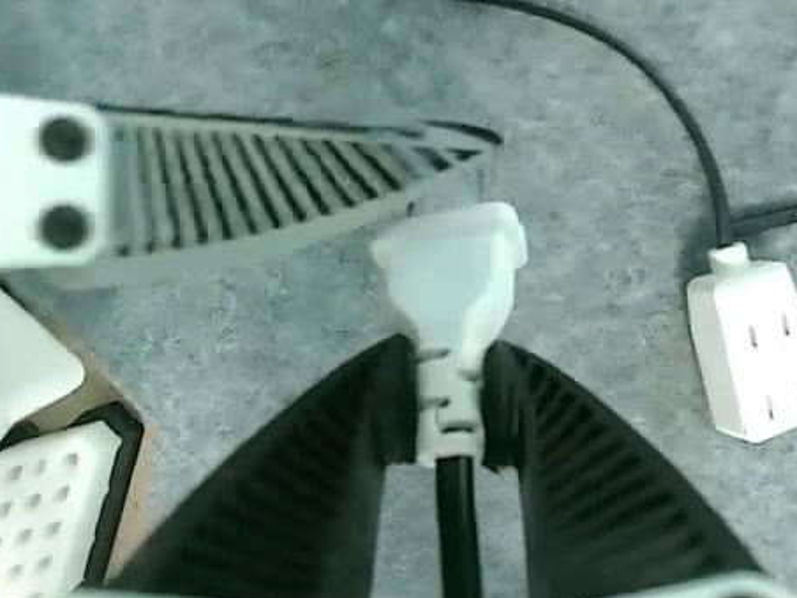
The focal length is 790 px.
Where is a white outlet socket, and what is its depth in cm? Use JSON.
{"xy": [757, 351], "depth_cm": 22.8}
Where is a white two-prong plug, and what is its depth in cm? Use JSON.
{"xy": [448, 274], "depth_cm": 13.8}
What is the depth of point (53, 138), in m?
0.09
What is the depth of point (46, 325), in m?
0.25
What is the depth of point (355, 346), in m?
0.25
